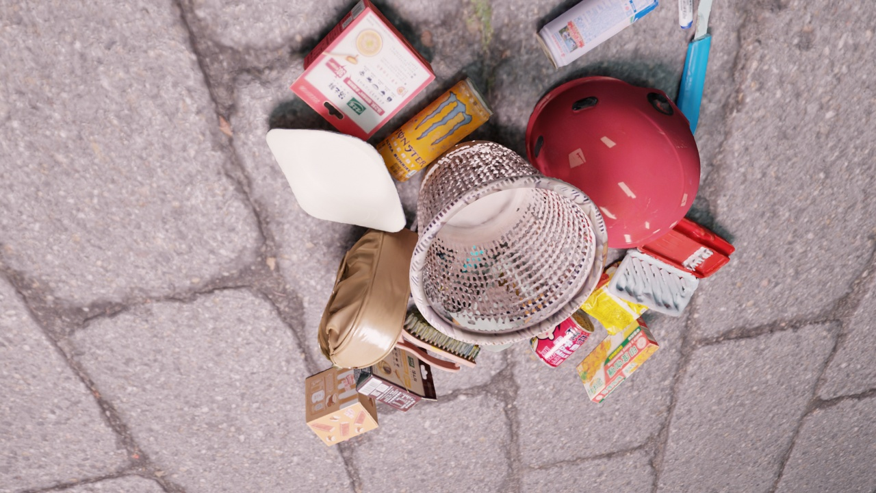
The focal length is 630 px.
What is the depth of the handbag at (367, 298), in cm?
83.1
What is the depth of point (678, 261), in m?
0.961
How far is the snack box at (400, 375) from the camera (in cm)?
99.2
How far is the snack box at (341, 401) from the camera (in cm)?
103.8
